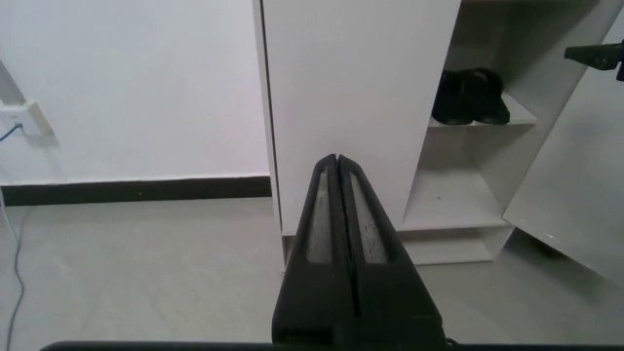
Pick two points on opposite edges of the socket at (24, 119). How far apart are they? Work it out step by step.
True span ≈ 6.2 cm
Endpoints: (23, 104), (27, 136)
Span in the image = √((27 - 23)² + (136 - 104)²) = 32 px
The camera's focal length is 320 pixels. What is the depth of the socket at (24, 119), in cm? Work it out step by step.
Distance from the camera = focal length · true span / span in the image = 320 · 6.2 / 32 = 62.0 cm
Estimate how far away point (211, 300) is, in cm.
56.8
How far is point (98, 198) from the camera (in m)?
0.702
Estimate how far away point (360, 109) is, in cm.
39.0
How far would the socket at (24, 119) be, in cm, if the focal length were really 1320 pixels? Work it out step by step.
Distance from the camera = focal length · true span / span in the image = 1320 · 6.2 / 32 = 255.8 cm
